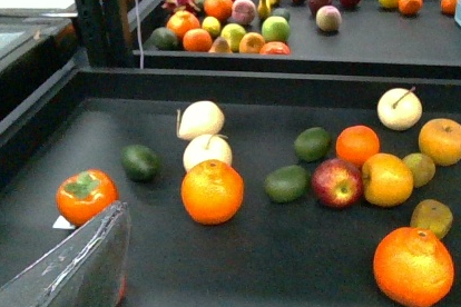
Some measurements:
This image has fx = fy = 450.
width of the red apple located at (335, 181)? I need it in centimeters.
about 8.2 cm

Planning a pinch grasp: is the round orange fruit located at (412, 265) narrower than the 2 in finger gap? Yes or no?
no

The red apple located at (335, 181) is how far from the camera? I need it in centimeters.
about 70.0 cm

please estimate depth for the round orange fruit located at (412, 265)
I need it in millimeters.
about 531 mm

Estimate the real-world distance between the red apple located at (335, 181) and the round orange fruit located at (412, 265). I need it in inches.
about 7.8 in

